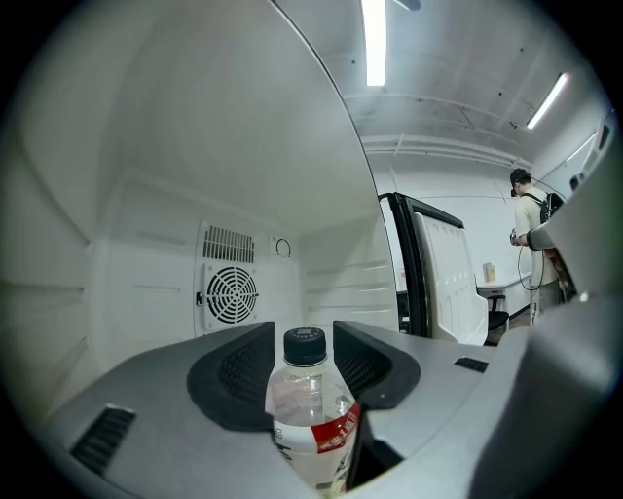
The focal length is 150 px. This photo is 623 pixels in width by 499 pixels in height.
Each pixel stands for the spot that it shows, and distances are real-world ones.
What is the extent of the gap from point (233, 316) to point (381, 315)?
25.2 cm

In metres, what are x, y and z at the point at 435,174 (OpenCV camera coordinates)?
(2.212, -1.327, 1.986)

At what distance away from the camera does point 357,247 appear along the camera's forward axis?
0.289 m

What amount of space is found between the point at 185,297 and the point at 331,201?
250 mm

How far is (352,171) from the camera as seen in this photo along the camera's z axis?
0.568ft

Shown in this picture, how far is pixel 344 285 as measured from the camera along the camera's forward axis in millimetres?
292

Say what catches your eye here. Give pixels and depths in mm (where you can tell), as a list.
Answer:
- drink bottle [310, 410]
- round fan grille [232, 293]: 195 mm

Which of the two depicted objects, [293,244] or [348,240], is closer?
[348,240]

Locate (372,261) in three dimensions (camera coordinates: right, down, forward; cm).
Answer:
(11.7, 2.4, 27.0)

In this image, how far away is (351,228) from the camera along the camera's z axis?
0.989 ft

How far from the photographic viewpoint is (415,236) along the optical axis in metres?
0.243

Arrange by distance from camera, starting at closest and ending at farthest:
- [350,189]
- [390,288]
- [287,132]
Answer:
1. [287,132]
2. [350,189]
3. [390,288]

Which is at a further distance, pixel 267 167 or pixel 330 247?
pixel 330 247

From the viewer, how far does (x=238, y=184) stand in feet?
0.548

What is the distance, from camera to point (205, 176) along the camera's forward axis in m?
0.141

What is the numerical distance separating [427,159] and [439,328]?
128.97 inches

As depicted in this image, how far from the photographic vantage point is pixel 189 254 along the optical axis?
0.516 feet

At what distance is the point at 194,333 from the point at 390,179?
2.790m
